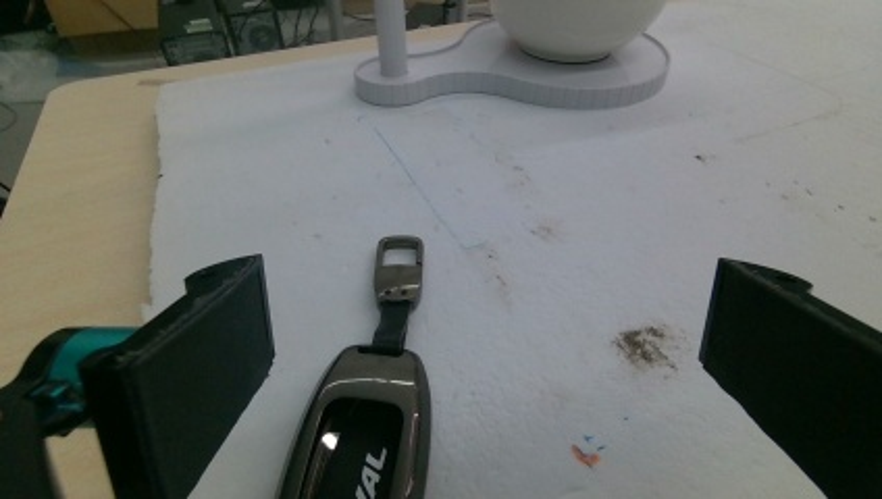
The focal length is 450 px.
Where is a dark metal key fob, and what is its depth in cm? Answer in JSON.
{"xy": [358, 452], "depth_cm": 13.7}
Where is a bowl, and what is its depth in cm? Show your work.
Pixel: (562, 30)
Edges: (504, 31), (643, 31)
Apparent span = 643 − 504 = 139 px
True span ≈ 10.0 cm
Depth = focal length × true span ÷ apparent span = 450 × 10.0 ÷ 139 = 32.4 cm
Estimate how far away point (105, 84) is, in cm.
38.9
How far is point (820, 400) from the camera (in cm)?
7.0
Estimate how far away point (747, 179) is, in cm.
26.0
